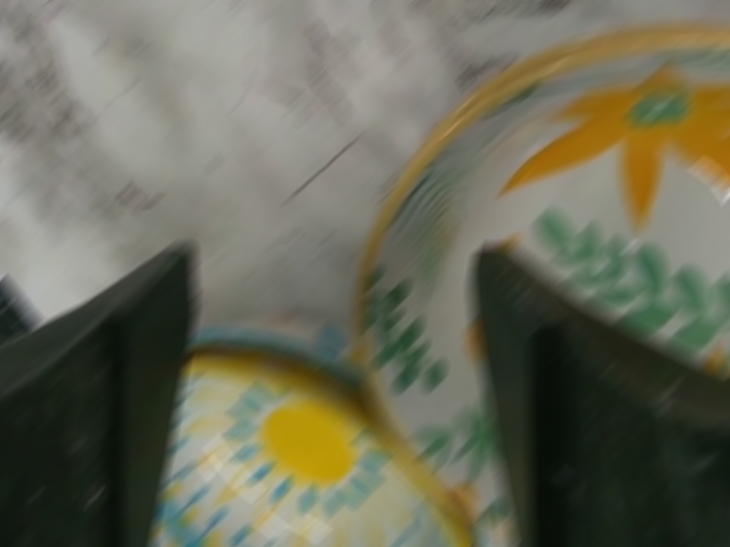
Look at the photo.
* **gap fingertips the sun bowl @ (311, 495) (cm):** 12.6
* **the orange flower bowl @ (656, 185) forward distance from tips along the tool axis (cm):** 2.5
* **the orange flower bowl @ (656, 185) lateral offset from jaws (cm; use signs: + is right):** 7.7
